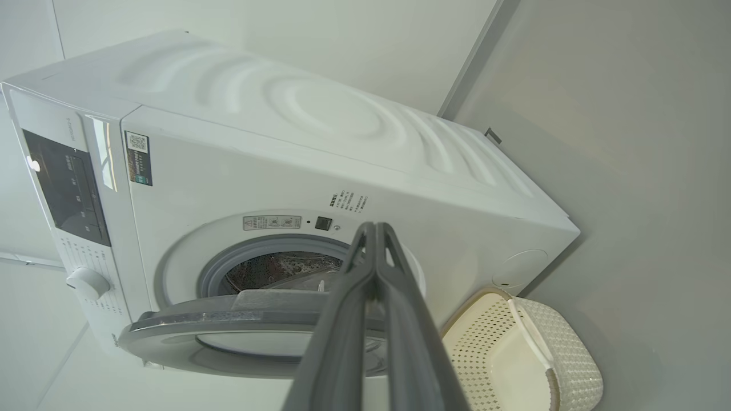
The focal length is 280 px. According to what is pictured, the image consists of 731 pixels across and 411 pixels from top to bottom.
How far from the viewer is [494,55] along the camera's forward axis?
834mm

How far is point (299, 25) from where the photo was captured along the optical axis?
0.708 m

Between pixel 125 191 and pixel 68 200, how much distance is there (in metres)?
0.081

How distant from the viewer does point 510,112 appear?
723mm

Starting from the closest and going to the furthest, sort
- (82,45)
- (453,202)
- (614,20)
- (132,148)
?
1. (132,148)
2. (453,202)
3. (614,20)
4. (82,45)

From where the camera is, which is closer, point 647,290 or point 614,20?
point 647,290

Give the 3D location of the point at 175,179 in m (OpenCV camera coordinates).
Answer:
(-0.216, -0.055, 0.315)

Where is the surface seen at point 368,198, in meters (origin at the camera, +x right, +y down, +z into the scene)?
(0.003, -0.038, 0.364)

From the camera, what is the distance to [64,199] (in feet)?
1.061

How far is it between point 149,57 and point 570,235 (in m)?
0.719

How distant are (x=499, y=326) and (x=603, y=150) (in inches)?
15.06

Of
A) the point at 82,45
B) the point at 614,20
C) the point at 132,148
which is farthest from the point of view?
the point at 82,45

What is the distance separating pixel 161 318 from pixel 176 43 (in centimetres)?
48.5

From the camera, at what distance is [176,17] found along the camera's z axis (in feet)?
2.179

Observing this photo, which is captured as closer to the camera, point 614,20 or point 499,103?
point 614,20

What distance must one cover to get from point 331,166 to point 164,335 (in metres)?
0.257

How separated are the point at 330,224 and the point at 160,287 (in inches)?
11.35

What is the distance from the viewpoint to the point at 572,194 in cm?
53.0

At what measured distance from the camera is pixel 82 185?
1.021ft

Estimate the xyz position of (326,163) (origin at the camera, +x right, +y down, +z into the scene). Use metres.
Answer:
(-0.047, -0.079, 0.344)

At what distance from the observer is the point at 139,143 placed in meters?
0.286

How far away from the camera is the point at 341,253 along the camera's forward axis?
0.452m

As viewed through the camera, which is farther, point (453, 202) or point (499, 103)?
point (499, 103)
